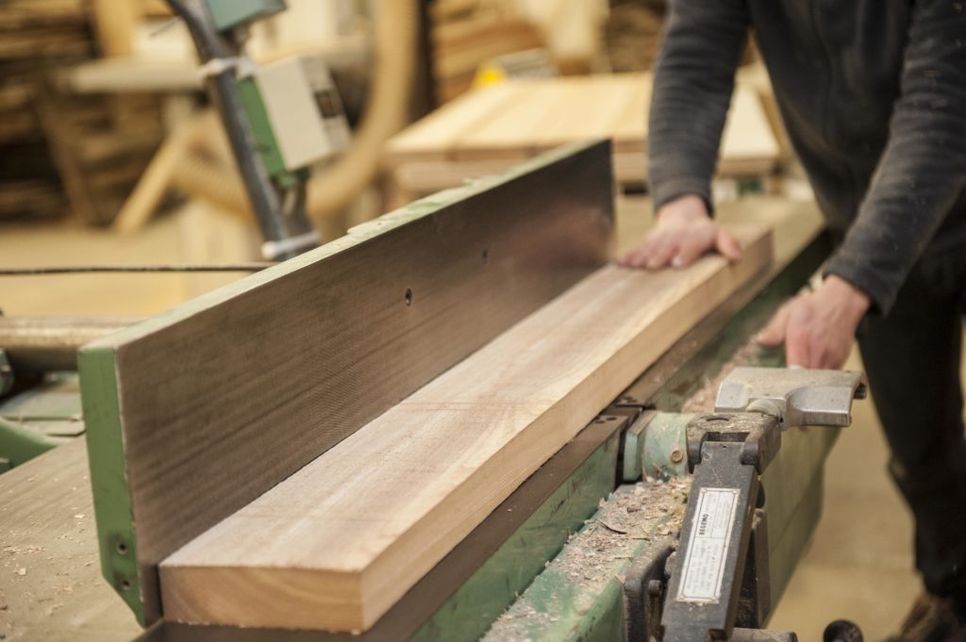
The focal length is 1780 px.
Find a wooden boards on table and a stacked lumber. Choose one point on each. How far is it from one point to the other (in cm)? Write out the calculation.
Wooden boards on table: pixel (441, 454), depth ≈ 215.1 cm
Stacked lumber: pixel (557, 123), depth ≈ 463.7 cm
Difference in the image plane ≈ 71.9 cm
Depth difference = 463.7 - 215.1 = 248.6 cm
Straight-line distance = √(difference in the image plane² + depth difference²) = √(71.9² + 248.6²) = 258.8 cm
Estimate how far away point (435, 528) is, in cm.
199.8
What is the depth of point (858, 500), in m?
5.01
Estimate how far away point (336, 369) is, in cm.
221.9
